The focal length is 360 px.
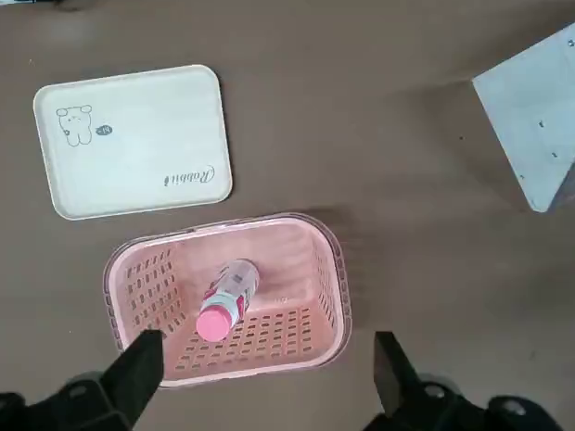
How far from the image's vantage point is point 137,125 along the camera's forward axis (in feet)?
1.934

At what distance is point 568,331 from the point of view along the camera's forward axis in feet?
1.989

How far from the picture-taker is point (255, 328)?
0.565 m

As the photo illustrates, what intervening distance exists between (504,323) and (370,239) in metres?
0.275

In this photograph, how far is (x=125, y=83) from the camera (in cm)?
58.3

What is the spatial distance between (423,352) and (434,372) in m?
0.042

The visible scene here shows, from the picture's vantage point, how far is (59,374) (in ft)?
2.111

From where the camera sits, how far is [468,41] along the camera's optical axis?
0.562 metres

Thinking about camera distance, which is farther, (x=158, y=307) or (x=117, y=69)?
(x=117, y=69)

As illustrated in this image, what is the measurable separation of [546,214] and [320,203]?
0.375 metres

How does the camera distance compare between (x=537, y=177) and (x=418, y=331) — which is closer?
(x=537, y=177)

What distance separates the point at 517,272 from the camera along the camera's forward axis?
0.599 meters

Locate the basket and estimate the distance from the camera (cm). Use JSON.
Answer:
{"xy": [330, 280], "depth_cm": 44.1}

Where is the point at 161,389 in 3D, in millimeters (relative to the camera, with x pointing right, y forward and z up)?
(-227, 644, -316)

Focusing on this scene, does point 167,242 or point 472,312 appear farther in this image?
point 472,312

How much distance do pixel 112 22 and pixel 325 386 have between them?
27.90 inches

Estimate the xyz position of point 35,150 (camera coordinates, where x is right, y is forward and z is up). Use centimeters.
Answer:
(-42.3, 60.3, 10.9)

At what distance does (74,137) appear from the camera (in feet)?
1.953
